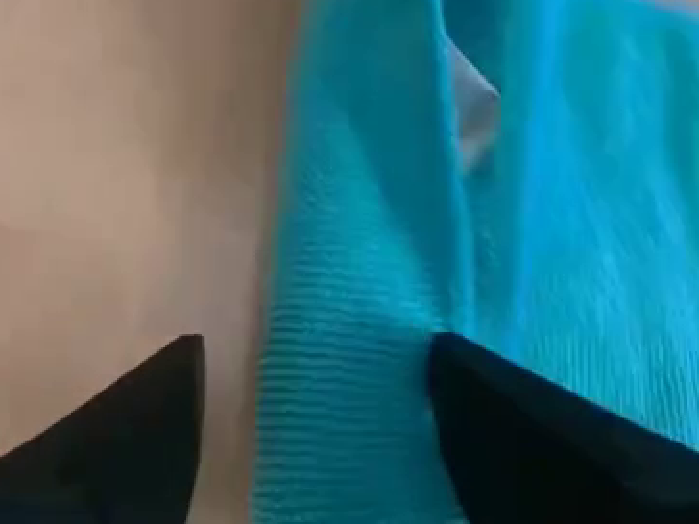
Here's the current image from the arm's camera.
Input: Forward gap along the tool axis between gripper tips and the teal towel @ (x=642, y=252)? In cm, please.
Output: 2.9 cm
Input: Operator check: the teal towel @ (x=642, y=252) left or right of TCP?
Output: right
